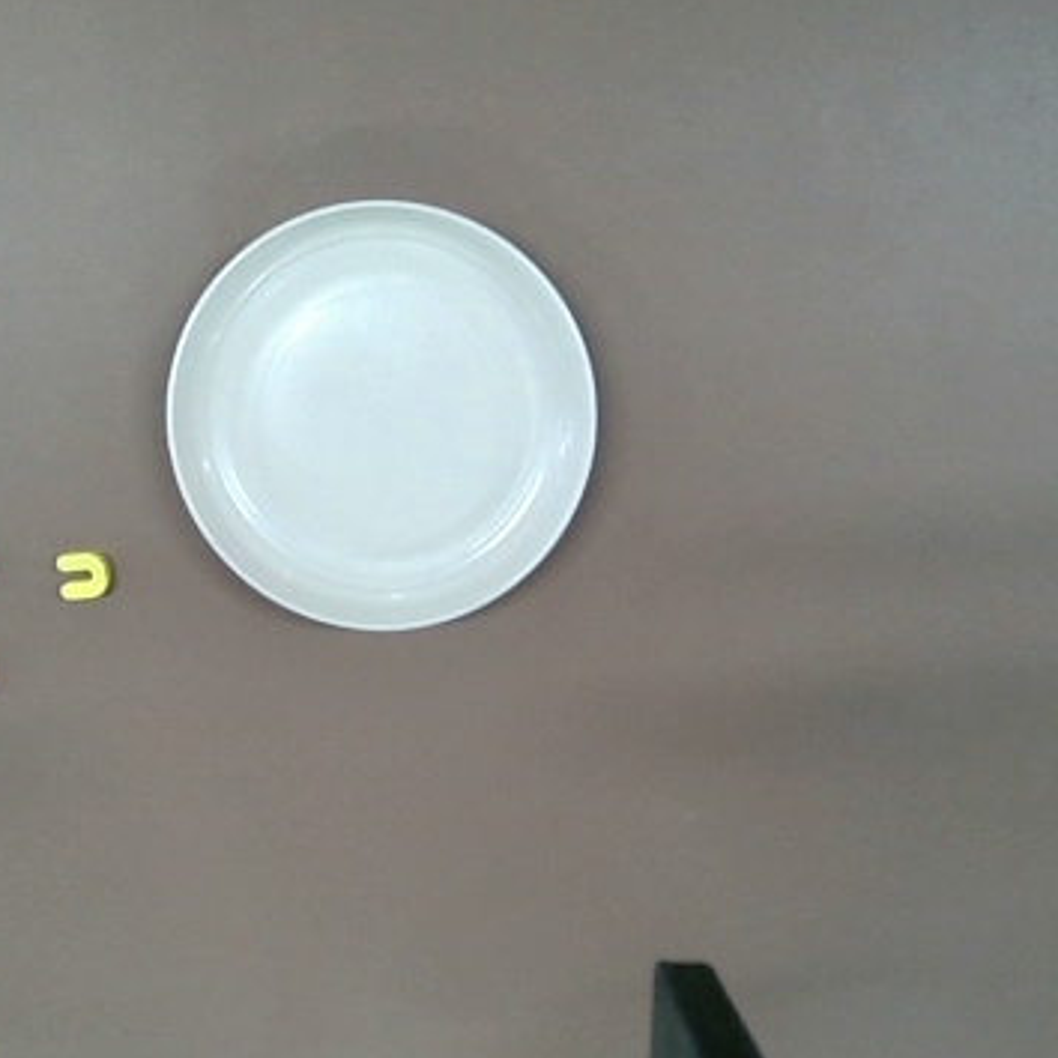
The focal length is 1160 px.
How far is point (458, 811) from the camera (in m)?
0.60
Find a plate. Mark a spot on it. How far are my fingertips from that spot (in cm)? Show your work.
Where the fingertips would meet: pixel (322, 987), depth ≈ 16.4 cm
Plate: pixel (381, 396), depth ≈ 55.3 cm
Forward = object depth - fingertip depth = 55.3 - 16.4 = 38.9 cm
Right of the fingertips ≈ 0.2 cm
Down from the fingertips ≈ -14.1 cm
Distance = √(forward² + right² + down²) = √(38.9² + 0.2² + (-14.1)²) = 41.4 cm
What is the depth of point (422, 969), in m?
0.62
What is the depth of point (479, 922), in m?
0.61
